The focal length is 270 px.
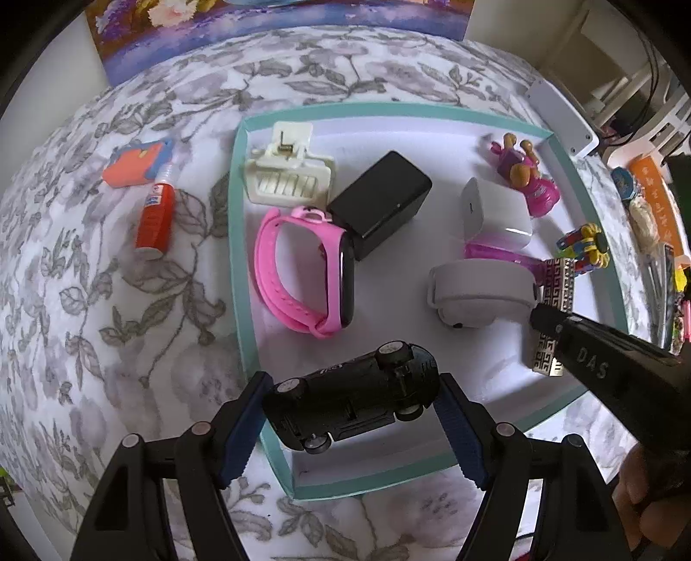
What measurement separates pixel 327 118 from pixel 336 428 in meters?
0.191

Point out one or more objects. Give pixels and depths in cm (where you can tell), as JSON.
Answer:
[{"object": "red-labelled glue tube", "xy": [155, 218], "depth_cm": 13.4}, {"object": "teal-rimmed tray", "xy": [235, 241], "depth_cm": 12.5}, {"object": "pink wristband", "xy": [302, 272], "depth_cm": 15.2}, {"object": "black toy car", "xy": [350, 405], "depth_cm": 10.0}, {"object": "flowered cloth", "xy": [108, 323]}]

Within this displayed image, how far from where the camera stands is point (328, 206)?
0.396ft

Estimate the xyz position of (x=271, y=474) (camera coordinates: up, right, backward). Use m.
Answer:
(-0.102, -0.047, -0.131)

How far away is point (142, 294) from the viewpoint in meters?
0.143

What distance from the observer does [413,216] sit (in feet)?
0.537

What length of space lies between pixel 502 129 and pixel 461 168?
0.075 metres

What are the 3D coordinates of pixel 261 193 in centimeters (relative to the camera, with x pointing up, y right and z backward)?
(6.7, -5.4, -14.6)

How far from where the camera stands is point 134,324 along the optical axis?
0.138 metres

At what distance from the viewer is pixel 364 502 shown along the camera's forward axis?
13.1cm

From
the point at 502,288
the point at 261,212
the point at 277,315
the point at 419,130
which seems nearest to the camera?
the point at 502,288

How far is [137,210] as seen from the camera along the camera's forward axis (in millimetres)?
152

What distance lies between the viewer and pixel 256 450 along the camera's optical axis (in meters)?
0.133

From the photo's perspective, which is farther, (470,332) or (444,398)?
(470,332)

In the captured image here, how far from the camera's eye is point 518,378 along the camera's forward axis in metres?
0.151

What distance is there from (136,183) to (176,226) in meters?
0.072

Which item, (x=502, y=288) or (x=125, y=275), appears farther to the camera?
(x=125, y=275)

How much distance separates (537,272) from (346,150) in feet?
0.537
